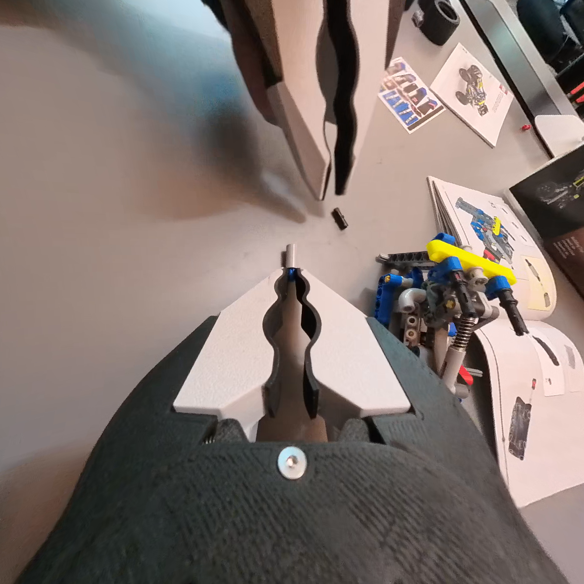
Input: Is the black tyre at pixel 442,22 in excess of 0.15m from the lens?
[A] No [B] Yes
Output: B
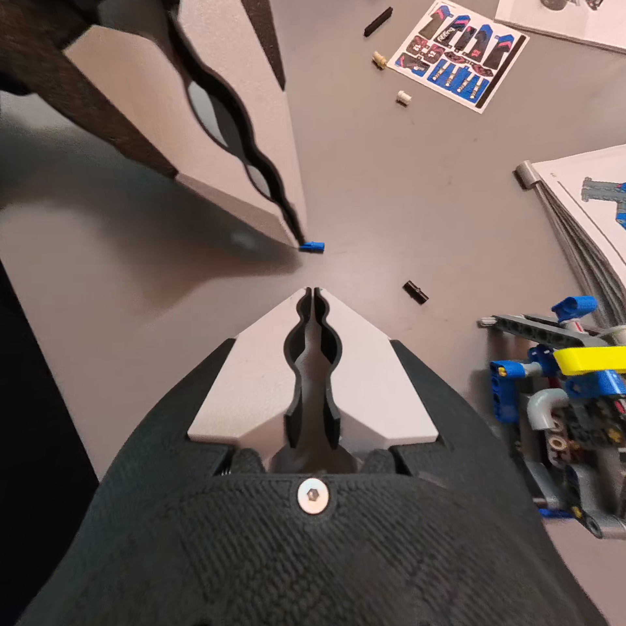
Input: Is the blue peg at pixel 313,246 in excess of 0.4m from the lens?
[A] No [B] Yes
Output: A
